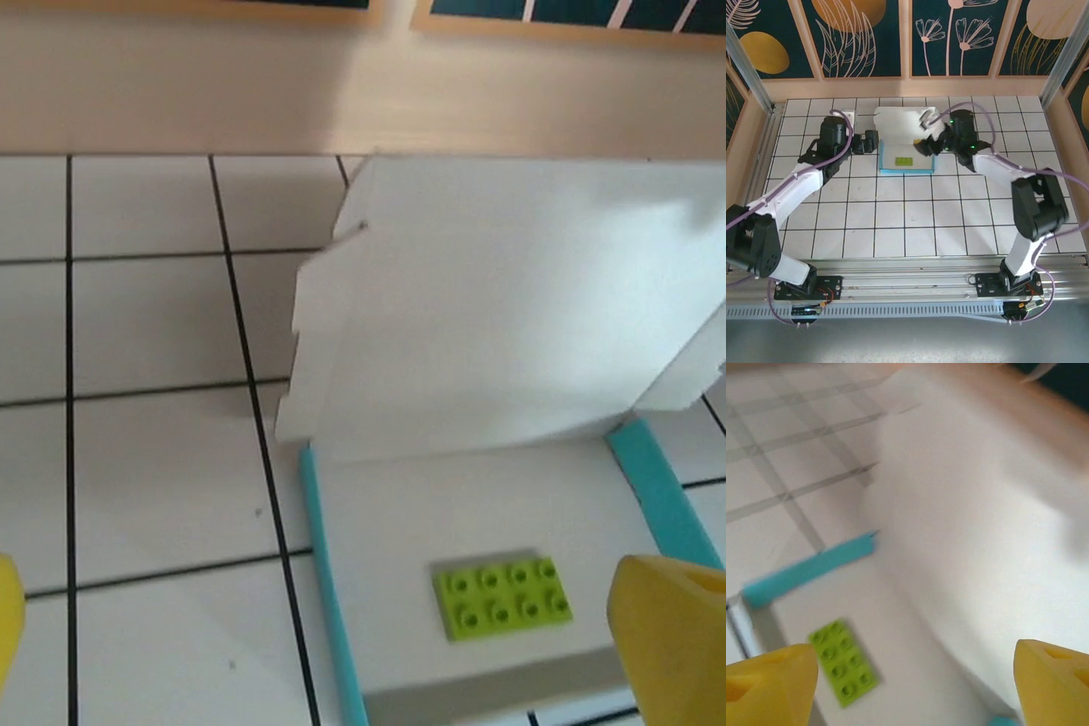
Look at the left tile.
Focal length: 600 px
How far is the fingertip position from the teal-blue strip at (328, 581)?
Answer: Approximately 20.2 centimetres.
